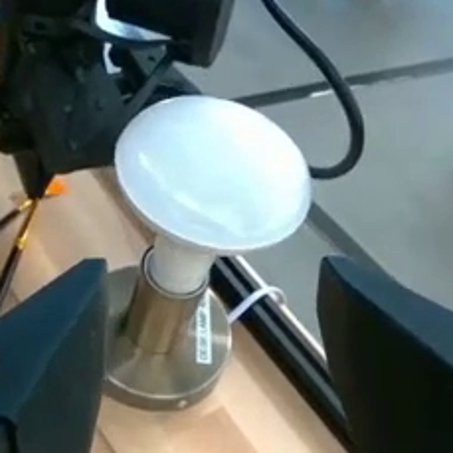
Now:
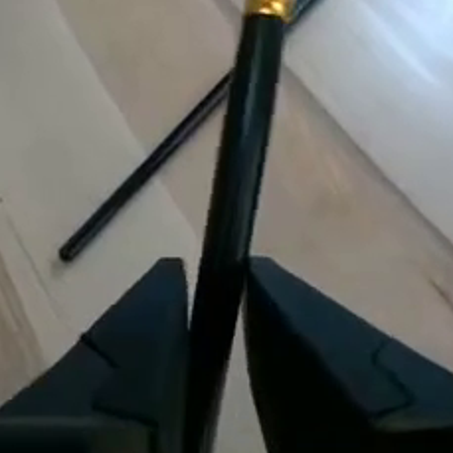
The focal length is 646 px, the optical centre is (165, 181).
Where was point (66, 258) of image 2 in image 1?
out of view
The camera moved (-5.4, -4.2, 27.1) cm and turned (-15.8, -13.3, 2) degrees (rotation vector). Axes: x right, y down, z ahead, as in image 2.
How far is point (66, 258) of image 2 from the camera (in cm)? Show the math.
In image 1: out of view, so can't triangulate
Depth ≈ 15.2 cm
